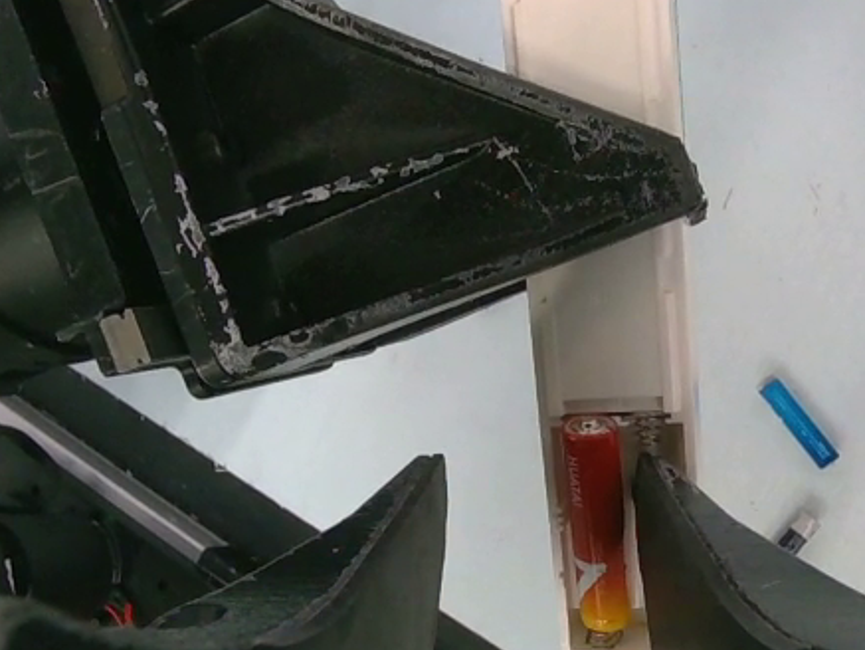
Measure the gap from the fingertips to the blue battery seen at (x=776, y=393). 21cm
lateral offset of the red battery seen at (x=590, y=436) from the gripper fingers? right by 1cm
